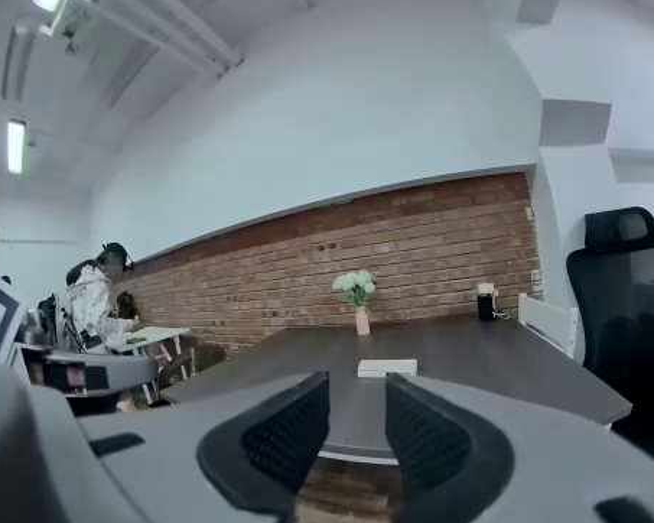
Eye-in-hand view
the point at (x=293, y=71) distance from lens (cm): 115
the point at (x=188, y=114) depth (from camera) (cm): 158
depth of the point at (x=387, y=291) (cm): 108
